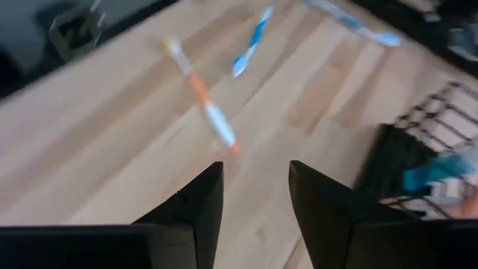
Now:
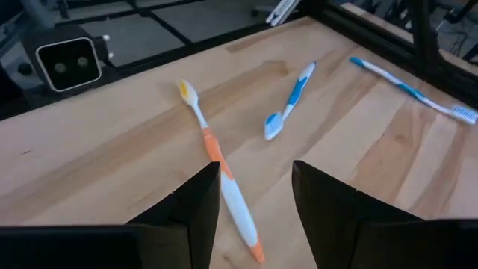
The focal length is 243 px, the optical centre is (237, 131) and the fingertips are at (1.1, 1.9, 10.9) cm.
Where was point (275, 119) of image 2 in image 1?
[239, 61]
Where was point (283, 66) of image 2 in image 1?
[245, 10]
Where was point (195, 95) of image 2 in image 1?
[177, 46]
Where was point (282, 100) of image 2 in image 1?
[246, 43]
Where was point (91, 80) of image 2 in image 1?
[90, 42]
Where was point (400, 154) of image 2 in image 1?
[334, 77]
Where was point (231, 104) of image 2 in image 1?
[205, 51]
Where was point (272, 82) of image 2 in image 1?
[237, 27]
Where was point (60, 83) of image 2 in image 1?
[68, 49]
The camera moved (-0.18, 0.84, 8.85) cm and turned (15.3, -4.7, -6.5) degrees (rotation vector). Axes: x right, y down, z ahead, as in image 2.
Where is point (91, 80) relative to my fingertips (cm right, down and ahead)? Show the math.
Match in image 1: (90, 42)
Lens distortion: small
With the camera's turn undone = (90, 42) rotated by (-15.3, 4.7, 6.5) degrees = (130, 100)
Disparity in x = 130 - 91 = 39 px
Pixels from centre = 130 - 237 = -107 px
Depth = (focal length * move right - pixels from centre * move ahead) / disparity = (243 * (-0.18) - (-107) * 8.85) / 39 = (-43.74 - (-946.95)) / 39 = 903.21 / 39 = 23.2 cm
Right of the camera ~ -14.1 cm
Down from the camera ~ -5.0 cm
Offset = (right, down, depth) - fingertips = (-14.1, -5.0, 23.2) - (1.1, 1.9, 10.9) = (-15.2, -6.9, 12.3) cm
If I closed now, would that point be between the fingertips? no
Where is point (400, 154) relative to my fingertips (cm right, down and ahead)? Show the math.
Match in image 1: (334, 77)
Lens distortion: small
With the camera's turn undone = (334, 77) rotated by (-15.3, 4.7, 6.5) degrees = (358, 155)
Disparity in x = 358 - 400 = -42 px
Pixels from centre = 358 - 237 = 121 px
Depth = (focal length * move right - pixels from centre * move ahead) / disparity = (243 * (-0.18) - 121 * 8.85) / (-42) = (-43.74 - 1070.85) / (-42) = -1114.59 / (-42) = 26.5 cm
Right of the camera ~ 18.1 cm
Down from the camera ~ 2.5 cm
Offset = (right, down, depth) - fingertips = (18.1, 2.5, 26.5) - (1.1, 1.9, 10.9) = (17.0, 0.6, 15.6) cm
If I closed now, would that point be between the fingertips? no
